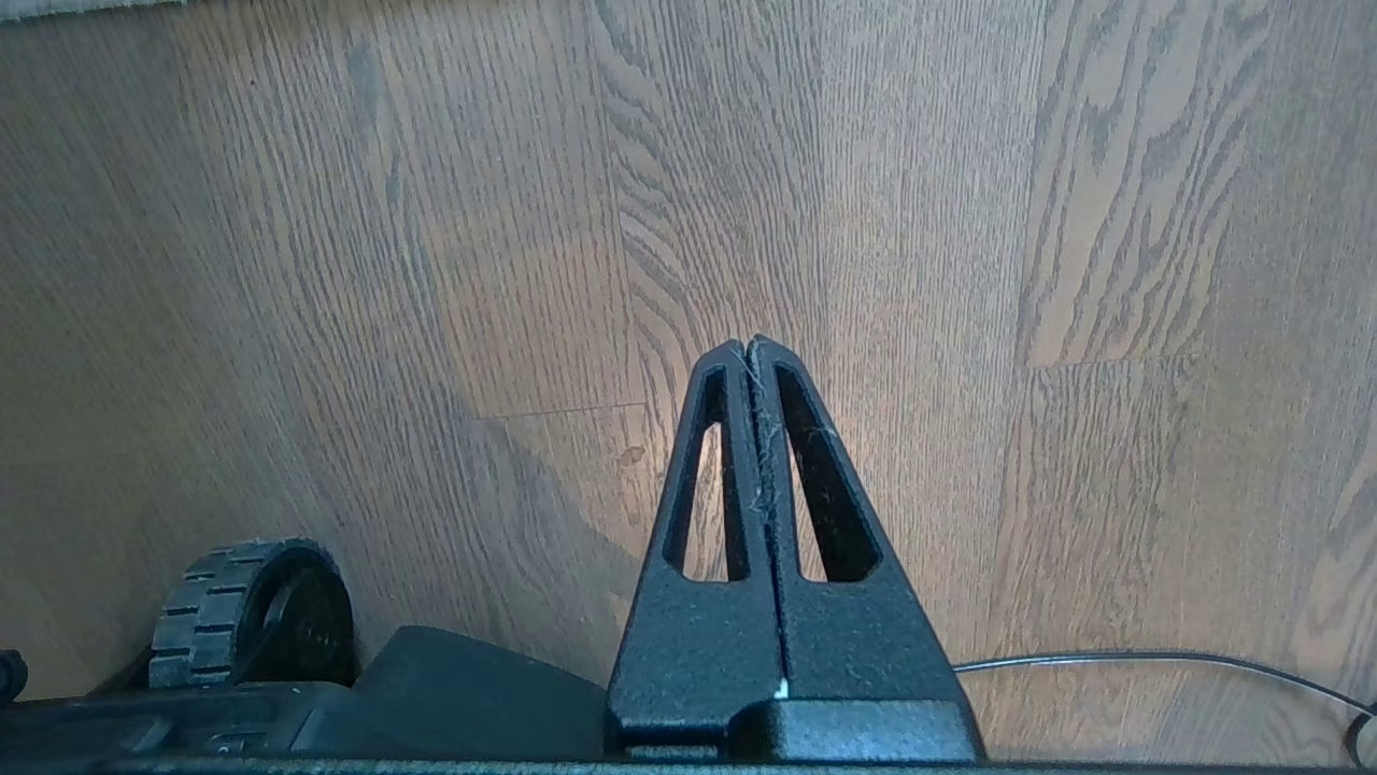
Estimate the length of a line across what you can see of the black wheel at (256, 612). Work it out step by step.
Physical span ≈ 12.2 cm
Opposite edges: (161, 615), (350, 611)
Apparent span = √((350 − 161)² + (615 − 611)²) = 189 px
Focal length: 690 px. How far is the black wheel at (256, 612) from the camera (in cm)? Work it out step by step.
Depth = focal length × physical span / apparent span = 690 × 12.2 / 189 = 44.5 cm
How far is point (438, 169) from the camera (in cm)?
41.6
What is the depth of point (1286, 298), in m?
0.444
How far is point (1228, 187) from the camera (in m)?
0.415
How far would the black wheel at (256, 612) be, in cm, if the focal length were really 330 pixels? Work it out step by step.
Depth = focal length × physical span / apparent span = 330 × 12.2 / 189 = 21.3 cm
